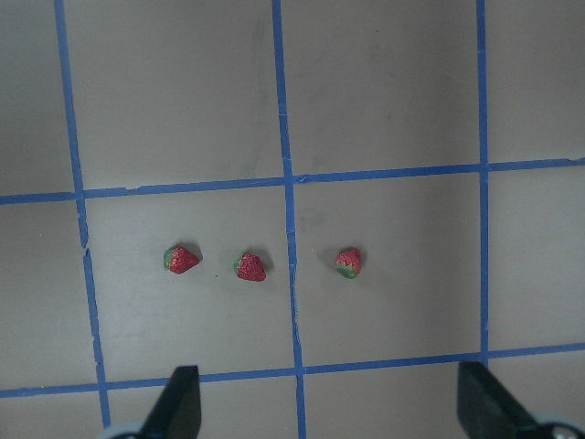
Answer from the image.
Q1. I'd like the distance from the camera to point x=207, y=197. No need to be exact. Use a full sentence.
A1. The depth of point x=207, y=197 is 20 inches.

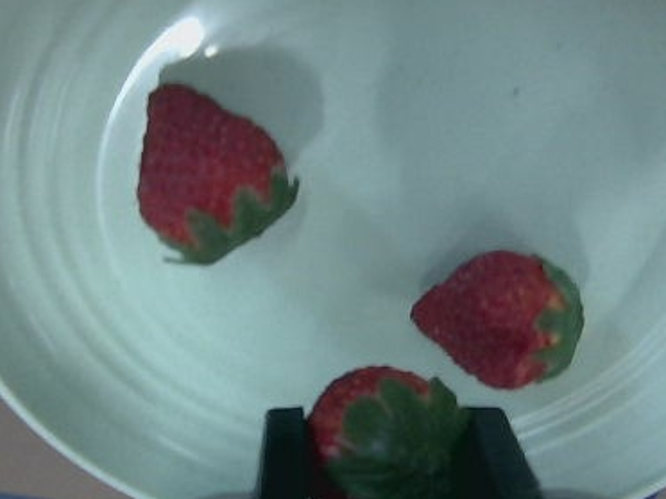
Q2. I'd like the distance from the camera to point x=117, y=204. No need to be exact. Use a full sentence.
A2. The depth of point x=117, y=204 is 7 inches.

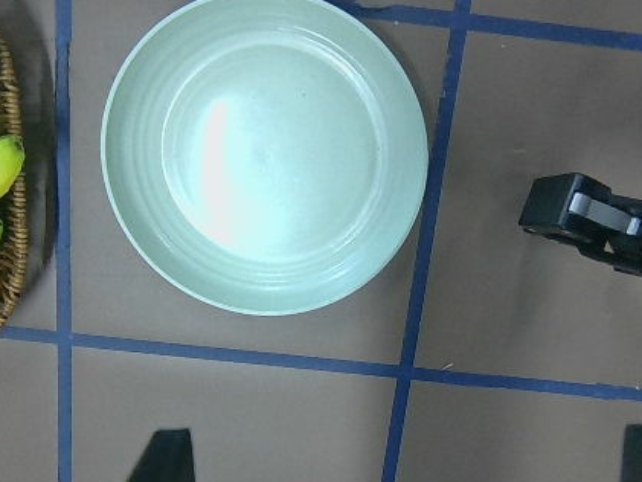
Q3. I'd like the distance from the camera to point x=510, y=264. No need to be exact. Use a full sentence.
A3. The depth of point x=510, y=264 is 19 inches.

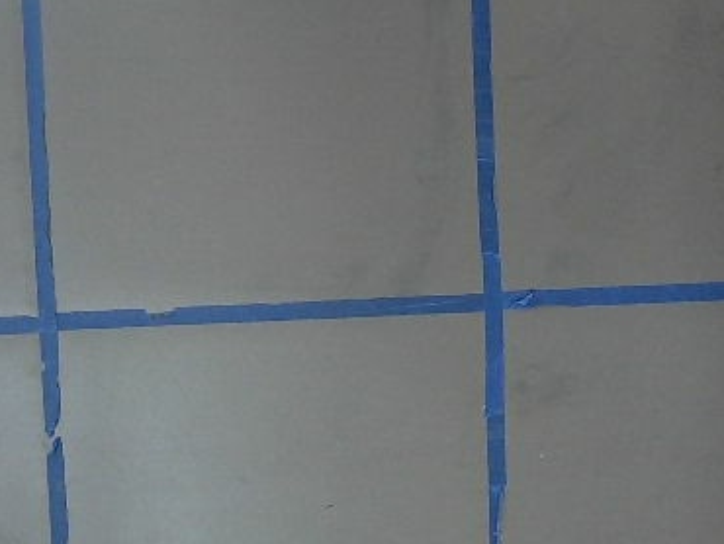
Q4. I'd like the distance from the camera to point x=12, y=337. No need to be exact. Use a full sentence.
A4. The depth of point x=12, y=337 is 19 inches.

